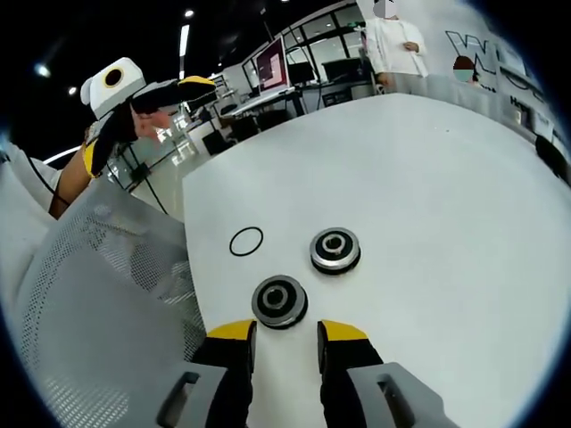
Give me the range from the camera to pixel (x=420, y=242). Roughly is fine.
15 cm
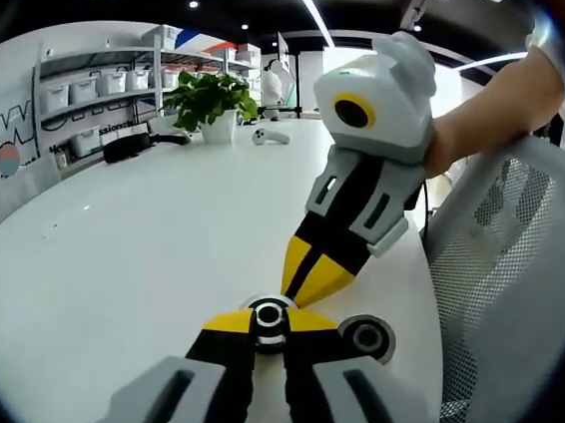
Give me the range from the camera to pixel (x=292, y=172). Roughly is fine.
43 cm
